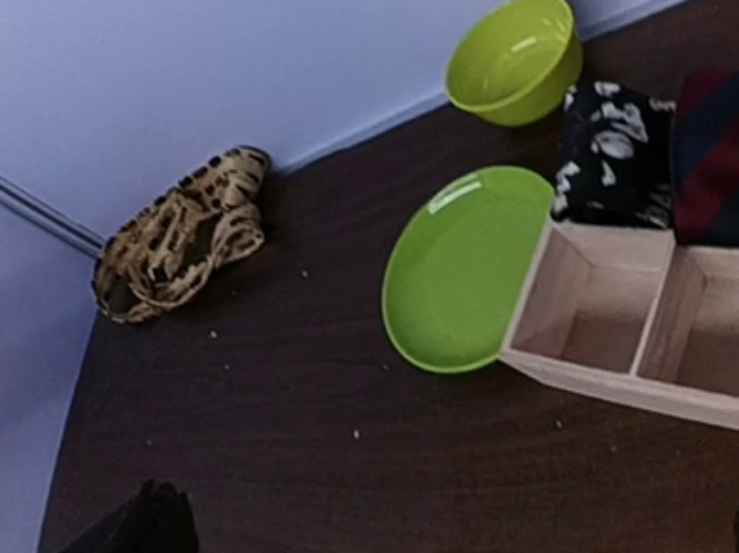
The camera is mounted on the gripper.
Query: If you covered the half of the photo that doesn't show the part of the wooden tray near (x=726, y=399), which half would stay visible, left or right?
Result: Right
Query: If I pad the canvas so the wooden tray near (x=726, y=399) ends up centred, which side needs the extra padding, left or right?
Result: Right
